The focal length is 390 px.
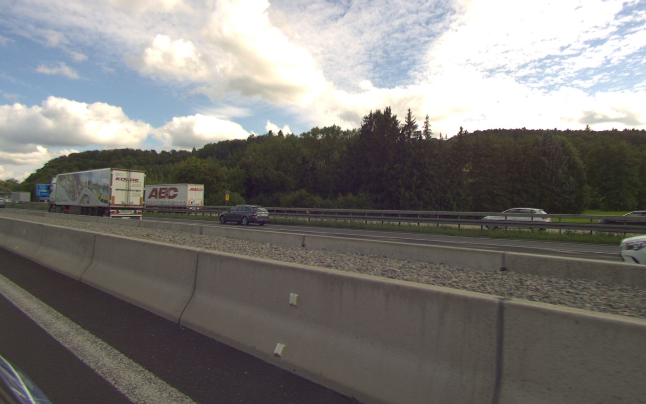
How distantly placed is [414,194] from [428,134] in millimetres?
11743

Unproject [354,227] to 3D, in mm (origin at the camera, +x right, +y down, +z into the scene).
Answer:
(2158, 1632, 26486)

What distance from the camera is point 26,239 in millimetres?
10435

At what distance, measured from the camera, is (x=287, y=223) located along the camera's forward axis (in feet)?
89.6

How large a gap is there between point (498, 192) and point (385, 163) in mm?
20483

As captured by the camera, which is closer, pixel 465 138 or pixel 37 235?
pixel 37 235

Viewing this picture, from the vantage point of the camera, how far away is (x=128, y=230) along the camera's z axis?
10.4 metres

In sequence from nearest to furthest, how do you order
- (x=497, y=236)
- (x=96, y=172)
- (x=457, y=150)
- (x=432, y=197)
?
(x=497, y=236), (x=96, y=172), (x=432, y=197), (x=457, y=150)

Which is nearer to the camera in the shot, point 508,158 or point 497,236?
point 497,236

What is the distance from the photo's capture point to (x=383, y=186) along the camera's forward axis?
69276 mm

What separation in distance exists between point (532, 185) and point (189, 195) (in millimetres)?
60383

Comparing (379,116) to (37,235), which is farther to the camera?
(379,116)

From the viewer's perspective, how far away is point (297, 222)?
29967 mm

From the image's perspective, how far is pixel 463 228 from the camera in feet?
78.9

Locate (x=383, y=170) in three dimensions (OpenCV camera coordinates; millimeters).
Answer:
(10429, -5248, 67283)

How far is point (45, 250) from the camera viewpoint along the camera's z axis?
894cm

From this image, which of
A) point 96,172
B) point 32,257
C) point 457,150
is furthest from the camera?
point 457,150

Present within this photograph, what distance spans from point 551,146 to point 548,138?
7.66ft

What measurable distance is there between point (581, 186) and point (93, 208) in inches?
3133

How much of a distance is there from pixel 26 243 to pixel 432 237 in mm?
16796

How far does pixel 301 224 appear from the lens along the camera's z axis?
29.6 m

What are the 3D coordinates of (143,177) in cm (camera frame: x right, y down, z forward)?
(-1333, -176, 2966)

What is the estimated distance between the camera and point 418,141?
226 feet
